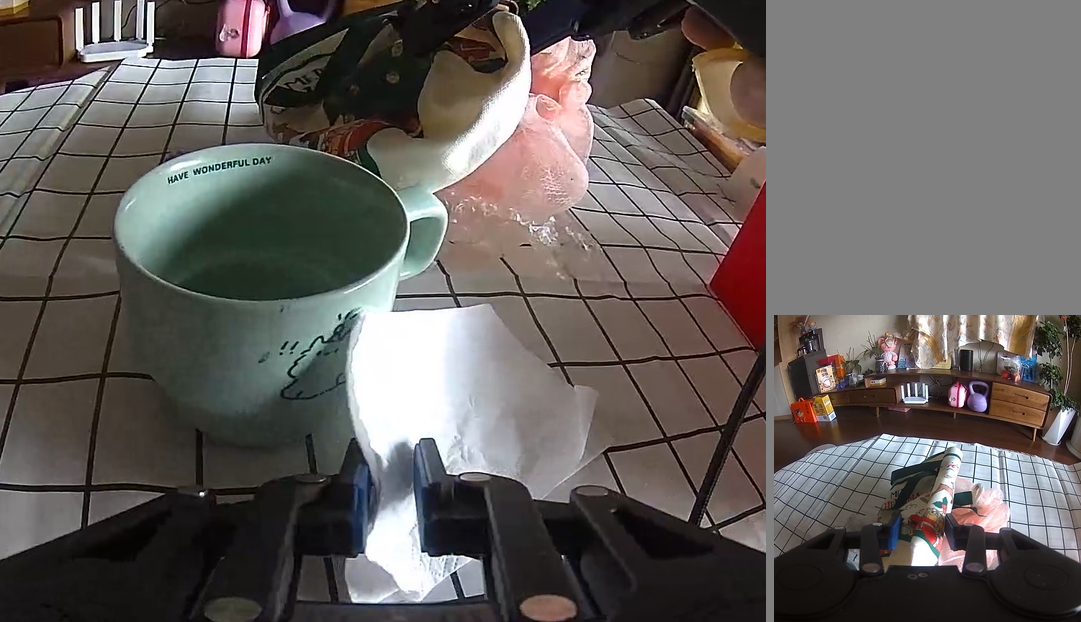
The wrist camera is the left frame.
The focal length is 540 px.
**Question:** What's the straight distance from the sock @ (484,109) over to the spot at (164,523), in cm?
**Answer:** I get 16.5 cm.

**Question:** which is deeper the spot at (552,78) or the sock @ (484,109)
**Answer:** The spot at (552,78).

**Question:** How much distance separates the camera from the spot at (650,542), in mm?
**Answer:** Approximately 74 mm.

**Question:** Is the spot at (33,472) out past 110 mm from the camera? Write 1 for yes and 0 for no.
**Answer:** 1

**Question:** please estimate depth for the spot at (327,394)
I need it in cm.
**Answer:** Close to 15.4 cm.

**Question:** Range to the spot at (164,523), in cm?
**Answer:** 7.8 cm.

